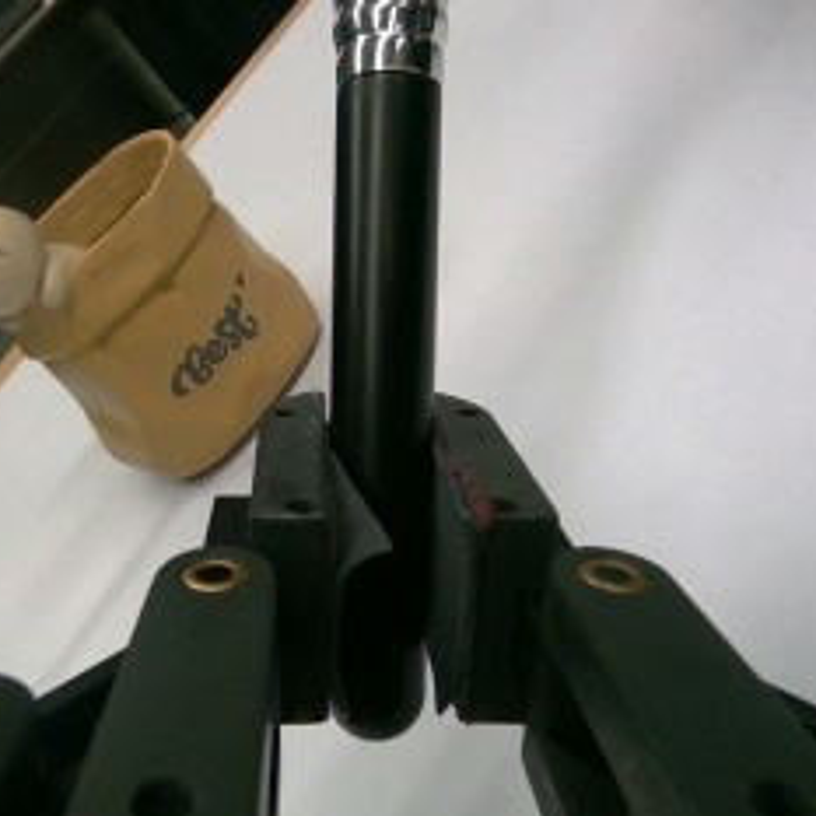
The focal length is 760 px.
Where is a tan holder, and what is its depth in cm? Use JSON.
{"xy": [176, 323], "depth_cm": 21.4}
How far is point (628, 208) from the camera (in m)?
0.199
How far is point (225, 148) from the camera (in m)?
0.427
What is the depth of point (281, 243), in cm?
31.4
